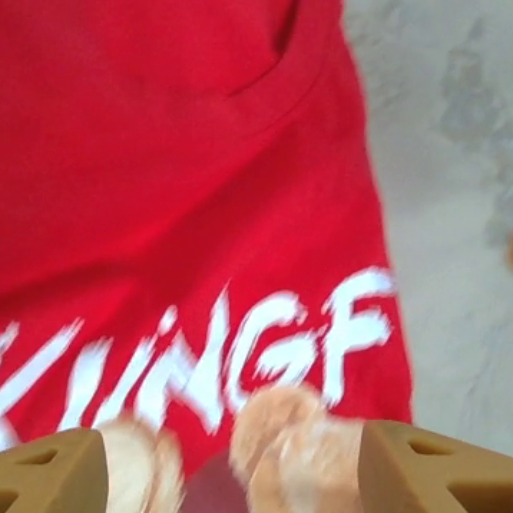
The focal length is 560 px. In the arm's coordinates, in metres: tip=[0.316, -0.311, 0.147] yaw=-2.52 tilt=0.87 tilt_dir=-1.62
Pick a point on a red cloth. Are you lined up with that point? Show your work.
Red cloth: pixel (72, 146)
Spot straight below the gripper: (30, 399)
Error right in the image ~ 0.010 m
Error up in the image ~ 0.088 m
Image right, in the arm's axes = (cos(yaw), sin(yaw)) = (cos(-2.52), sin(-2.52)) = (-0.813, -0.582)
Image up, in the arm's axes = (-sin(yaw), cos(yaw)) = (0.582, -0.813)
Move = error right * image right + error up * image up = 0.010 * (-0.813, -0.582) + 0.088 * (0.582, -0.813) = (0.043, -0.077) m
Target = tip + move = (0.316, -0.311) + (0.043, -0.077) = (0.359, -0.388) m
Distance to move = sqrt(0.043**2 + (-0.077)**2) = 0.088 m
Lined up (within 0.02 m)? 0.088 >= 0.02, so no
